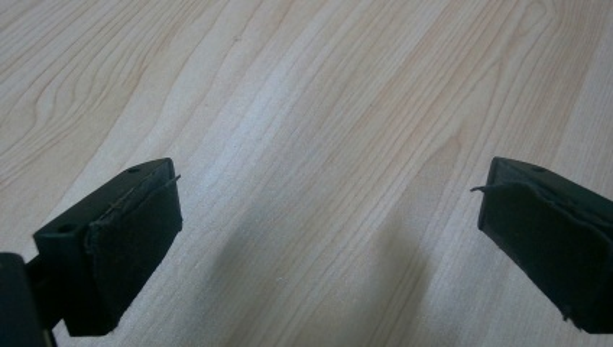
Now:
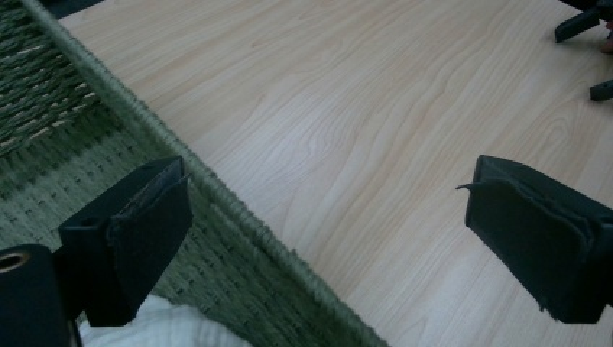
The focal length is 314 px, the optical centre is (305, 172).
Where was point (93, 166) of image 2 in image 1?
out of view
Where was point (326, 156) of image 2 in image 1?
[69, 126]
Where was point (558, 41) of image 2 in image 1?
out of view
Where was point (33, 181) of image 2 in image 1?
out of view
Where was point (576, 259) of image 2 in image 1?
on the gripper
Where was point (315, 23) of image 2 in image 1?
out of view
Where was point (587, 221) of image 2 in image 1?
on the gripper
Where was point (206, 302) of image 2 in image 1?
out of view
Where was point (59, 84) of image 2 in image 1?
out of view
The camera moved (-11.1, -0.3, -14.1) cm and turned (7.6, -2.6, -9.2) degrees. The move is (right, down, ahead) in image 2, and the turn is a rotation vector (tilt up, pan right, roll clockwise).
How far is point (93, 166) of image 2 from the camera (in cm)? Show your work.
In image 1: out of view, so can't triangulate
Depth by eye ≈ 25.8 cm
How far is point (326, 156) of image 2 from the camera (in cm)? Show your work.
In image 1: (69, 126)
Lens distortion: small
Without the rotation = (69, 126) rotated by (-7.6, 2.6, 9.2) degrees = (101, 134)
Disparity in x = 101 - 326 = -225 px
Pixels from centre = 101 - 305 = -204 px
Depth = (focal length * move right - pixels from centre * move ahead) / disparity = (314 * (-11.1) - (-204) * (-14.1)) / (-225) = (-3485.4 - 2876.4) / (-225) = -6361.8 / (-225) = 28.3 cm
